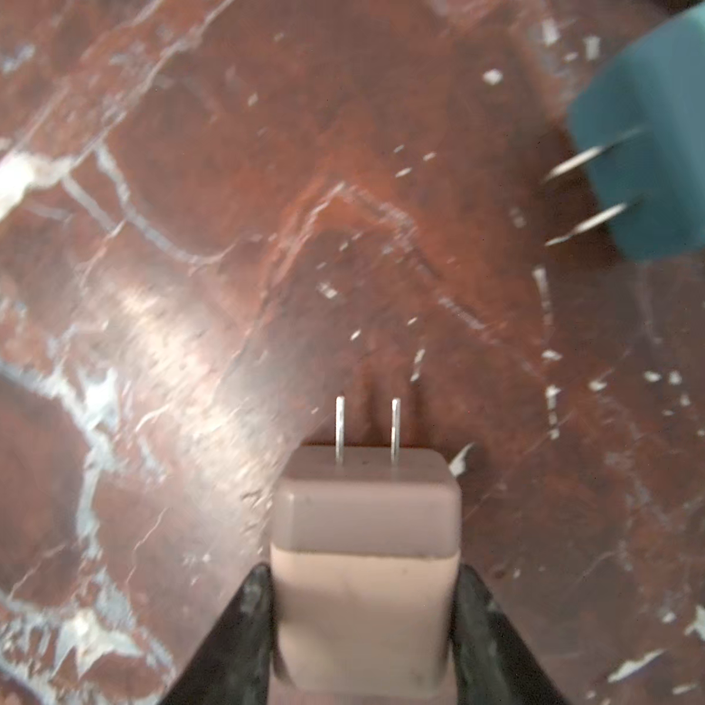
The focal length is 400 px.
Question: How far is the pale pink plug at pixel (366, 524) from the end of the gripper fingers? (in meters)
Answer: 0.02 meters

